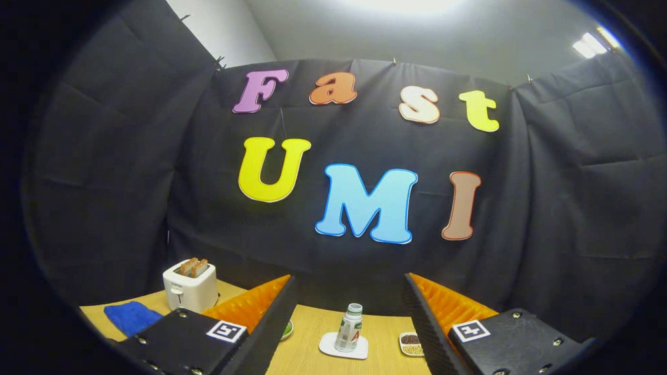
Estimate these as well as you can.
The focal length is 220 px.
Q: Which one is more distant from the lens: the spot at pixel [438, 249] or the spot at pixel [335, 70]?
Options: the spot at pixel [335, 70] | the spot at pixel [438, 249]
A: the spot at pixel [335, 70]
Q: Is the spot at pixel [221, 52] or the spot at pixel [366, 150] the nearer one?
Options: the spot at pixel [221, 52] | the spot at pixel [366, 150]
A: the spot at pixel [366, 150]
Q: Compare the depth of the spot at pixel [532, 222] and the spot at pixel [470, 94]; which is closer to the camera?
Options: the spot at pixel [470, 94] | the spot at pixel [532, 222]
A: the spot at pixel [532, 222]
Q: Is distance camera to the spot at pixel [368, 214] smaller than 100 centimetres?
Options: No | Yes
A: Yes
Q: distance the spot at pixel [470, 94] and the spot at pixel [438, 249]
Options: 440.1 centimetres | 257.3 centimetres | 87.9 centimetres | 150.4 centimetres
A: 87.9 centimetres
Q: What distance is there between the spot at pixel [221, 52] and the spot at pixel [532, 222]?
Options: 267.2 centimetres | 392.0 centimetres | 182.2 centimetres
A: 267.2 centimetres
